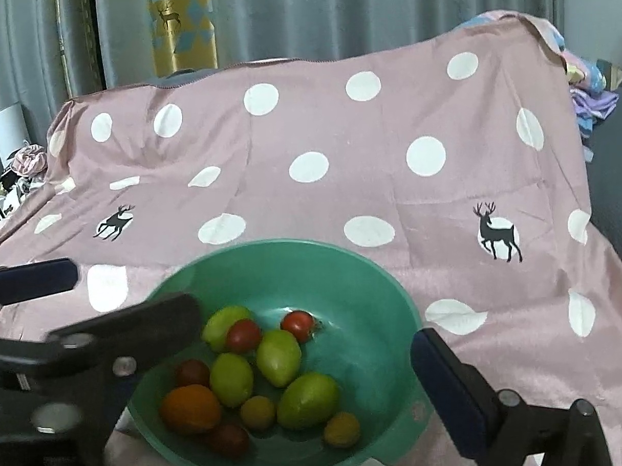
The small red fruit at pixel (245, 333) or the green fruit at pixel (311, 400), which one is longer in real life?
the green fruit
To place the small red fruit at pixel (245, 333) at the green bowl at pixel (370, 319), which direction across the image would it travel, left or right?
right
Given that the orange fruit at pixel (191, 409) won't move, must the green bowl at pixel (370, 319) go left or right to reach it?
left
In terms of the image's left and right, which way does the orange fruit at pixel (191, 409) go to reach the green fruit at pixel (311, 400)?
right
